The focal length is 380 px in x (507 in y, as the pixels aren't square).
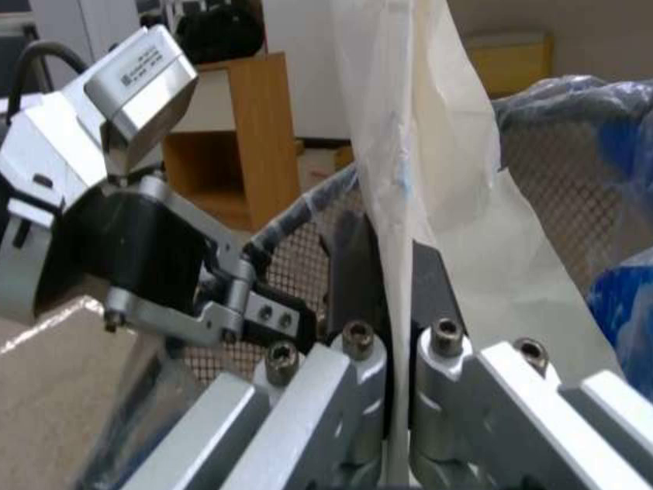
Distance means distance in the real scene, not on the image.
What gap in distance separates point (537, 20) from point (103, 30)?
2.031m

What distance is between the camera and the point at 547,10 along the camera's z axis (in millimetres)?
1393

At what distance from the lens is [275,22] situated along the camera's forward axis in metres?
2.143

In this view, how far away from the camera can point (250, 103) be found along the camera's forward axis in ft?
4.223

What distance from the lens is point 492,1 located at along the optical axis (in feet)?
4.900

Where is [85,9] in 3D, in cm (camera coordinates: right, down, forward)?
(-117.8, -86.6, 190.8)

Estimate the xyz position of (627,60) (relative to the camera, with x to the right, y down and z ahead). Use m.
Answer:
(1.055, -0.486, 1.287)

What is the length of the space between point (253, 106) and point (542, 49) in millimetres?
1018

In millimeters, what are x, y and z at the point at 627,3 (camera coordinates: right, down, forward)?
(1024, -619, 1250)

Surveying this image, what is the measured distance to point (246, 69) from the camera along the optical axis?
1.261 meters

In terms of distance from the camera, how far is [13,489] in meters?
0.651

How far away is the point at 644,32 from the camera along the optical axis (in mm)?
1241

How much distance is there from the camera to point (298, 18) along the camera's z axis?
2.047 meters

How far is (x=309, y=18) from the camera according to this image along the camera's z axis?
6.571 feet
